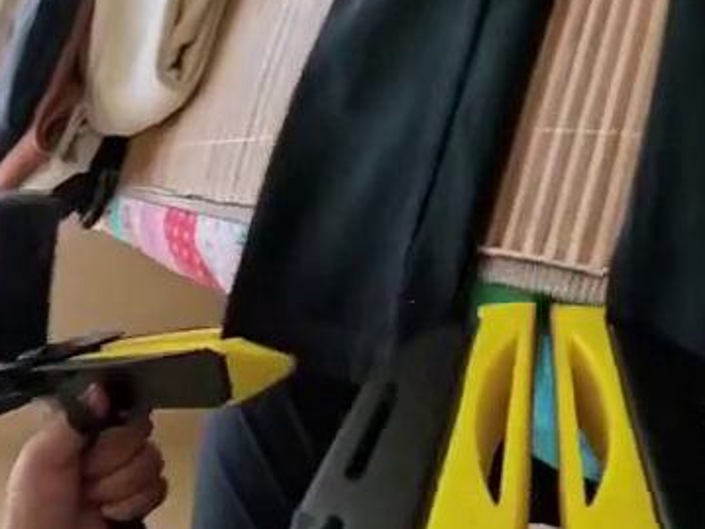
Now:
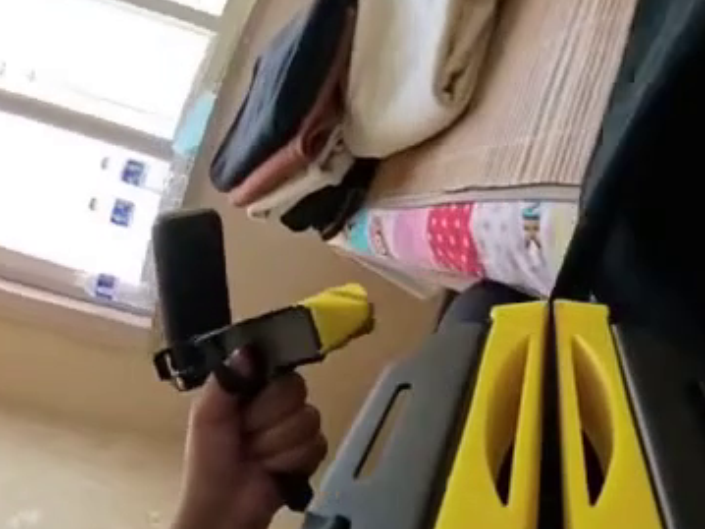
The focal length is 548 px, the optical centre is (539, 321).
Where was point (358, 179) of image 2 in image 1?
[109, 161]
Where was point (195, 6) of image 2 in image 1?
out of view
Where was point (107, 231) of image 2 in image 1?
out of view
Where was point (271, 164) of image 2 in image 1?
[15, 157]
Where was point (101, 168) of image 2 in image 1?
out of view
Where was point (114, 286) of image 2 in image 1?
out of view
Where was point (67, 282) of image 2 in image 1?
out of view
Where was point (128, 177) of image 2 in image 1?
out of view
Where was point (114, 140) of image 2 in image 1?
out of view
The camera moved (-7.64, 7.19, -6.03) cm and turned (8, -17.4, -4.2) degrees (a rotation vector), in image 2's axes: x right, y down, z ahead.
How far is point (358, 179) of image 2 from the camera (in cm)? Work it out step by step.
Same point in image 1: (109, 161)
Lens distortion: too large to triangulate
Depth ≈ 85.2 cm
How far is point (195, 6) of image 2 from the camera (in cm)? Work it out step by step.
Same point in image 1: out of view, so can't triangulate
Depth ≈ 143.8 cm
